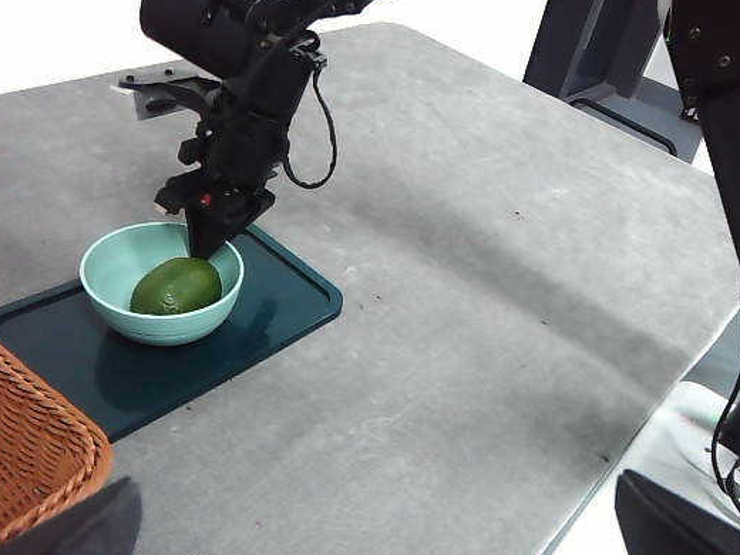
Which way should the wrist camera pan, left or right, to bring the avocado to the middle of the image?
Left
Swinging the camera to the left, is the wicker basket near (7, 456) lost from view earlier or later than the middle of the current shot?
Later
